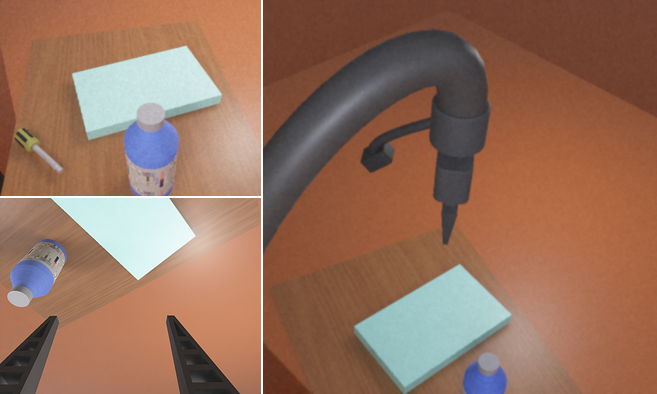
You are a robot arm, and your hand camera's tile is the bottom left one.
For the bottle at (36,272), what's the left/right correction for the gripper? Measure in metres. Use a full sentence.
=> The TCP must translate sideways to align with the bottle at (36,272), by 0.130 metres to the left.
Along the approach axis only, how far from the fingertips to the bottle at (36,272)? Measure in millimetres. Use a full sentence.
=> For the fingertips to be even with the bottle at (36,272), the arm must advance 161 millimetres.
